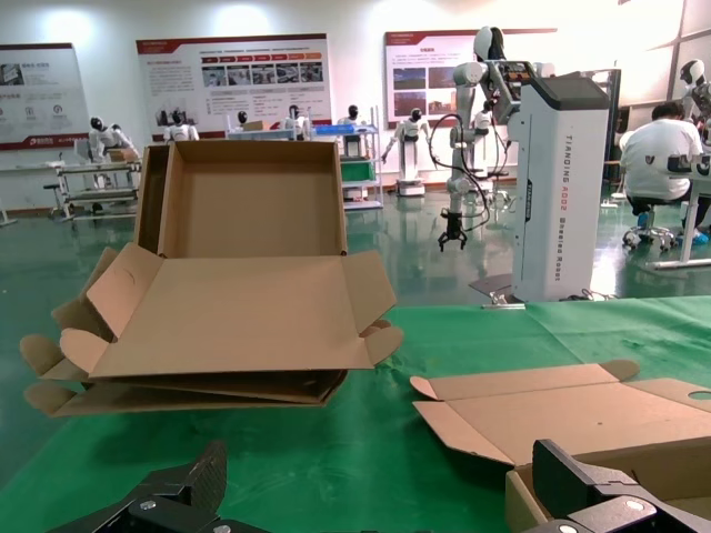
| proximity winner the spot at pixel 512,339 vs the spot at pixel 670,213 | spot at pixel 512,339 |
| farther one between the spot at pixel 24,207 and the spot at pixel 221,230 | spot at pixel 24,207 |
| the spot at pixel 501,81 ↔ the spot at pixel 221,230 distance (centimetres) | 238 |
| how much farther the spot at pixel 79,118 is than the spot at pixel 501,81 (centimetres) | 304 |
